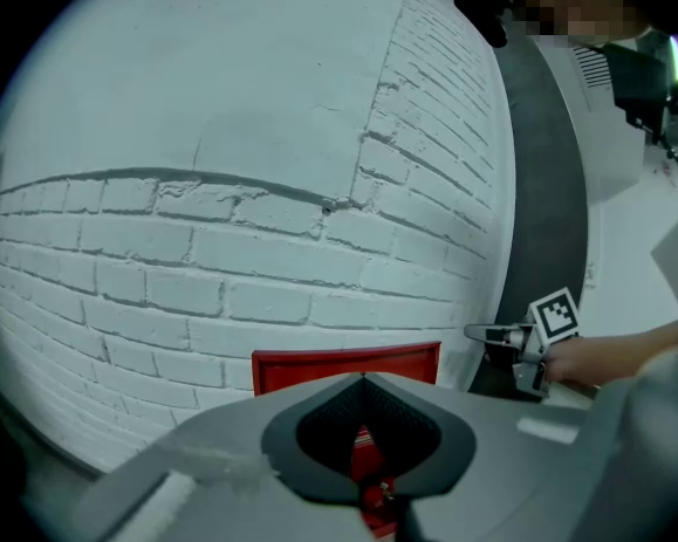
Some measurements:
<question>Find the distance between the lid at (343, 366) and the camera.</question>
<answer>27.4 centimetres</answer>
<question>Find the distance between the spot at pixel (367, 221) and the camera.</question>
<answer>25.7 centimetres</answer>
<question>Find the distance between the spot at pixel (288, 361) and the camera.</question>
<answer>24.7 centimetres</answer>
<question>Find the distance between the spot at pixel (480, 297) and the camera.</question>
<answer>37.8 centimetres</answer>
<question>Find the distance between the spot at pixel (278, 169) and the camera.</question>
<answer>20.8 centimetres</answer>
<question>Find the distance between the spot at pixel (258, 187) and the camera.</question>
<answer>20.6 centimetres</answer>
